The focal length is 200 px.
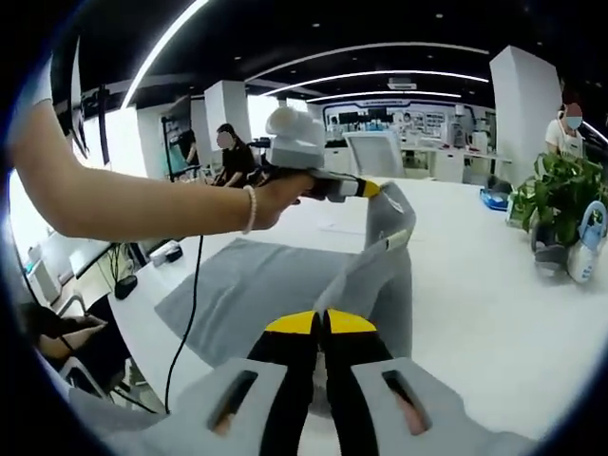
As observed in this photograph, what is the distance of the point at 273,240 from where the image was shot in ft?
1.804

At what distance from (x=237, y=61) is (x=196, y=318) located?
14.335 feet

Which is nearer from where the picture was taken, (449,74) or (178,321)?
(178,321)

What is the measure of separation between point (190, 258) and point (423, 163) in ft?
17.537

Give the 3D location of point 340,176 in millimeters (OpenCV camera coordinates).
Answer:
(35, -62, 265)

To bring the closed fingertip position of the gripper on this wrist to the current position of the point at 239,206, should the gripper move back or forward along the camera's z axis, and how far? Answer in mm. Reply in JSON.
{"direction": "forward", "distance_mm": 68}

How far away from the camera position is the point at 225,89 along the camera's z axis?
3.440m

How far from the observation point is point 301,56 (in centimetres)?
308.0

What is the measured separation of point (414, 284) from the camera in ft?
1.091

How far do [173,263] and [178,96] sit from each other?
16.901 feet

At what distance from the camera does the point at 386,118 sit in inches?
199.64

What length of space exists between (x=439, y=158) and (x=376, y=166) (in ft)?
5.127

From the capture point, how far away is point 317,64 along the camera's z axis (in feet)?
11.835

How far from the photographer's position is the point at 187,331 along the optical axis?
0.889ft

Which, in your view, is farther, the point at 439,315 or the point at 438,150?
the point at 438,150

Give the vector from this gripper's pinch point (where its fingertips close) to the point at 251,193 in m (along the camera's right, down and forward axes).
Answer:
(-0.078, -0.086, 0.077)

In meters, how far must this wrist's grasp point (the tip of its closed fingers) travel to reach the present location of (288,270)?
0.305

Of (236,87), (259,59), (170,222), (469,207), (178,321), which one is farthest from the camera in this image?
(236,87)

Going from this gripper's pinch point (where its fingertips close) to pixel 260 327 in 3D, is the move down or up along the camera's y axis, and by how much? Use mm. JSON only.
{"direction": "down", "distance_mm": 115}

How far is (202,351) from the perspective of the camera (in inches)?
9.31

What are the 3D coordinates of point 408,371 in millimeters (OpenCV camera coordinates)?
(34, 53, 51)

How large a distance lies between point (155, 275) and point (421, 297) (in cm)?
66.1

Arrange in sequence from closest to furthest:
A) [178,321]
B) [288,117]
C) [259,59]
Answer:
1. [288,117]
2. [178,321]
3. [259,59]

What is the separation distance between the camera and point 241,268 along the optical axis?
1.447ft

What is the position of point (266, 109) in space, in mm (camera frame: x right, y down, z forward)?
(-1417, -3336, 5174)

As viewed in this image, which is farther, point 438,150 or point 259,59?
point 259,59

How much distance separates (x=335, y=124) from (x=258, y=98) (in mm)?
2461
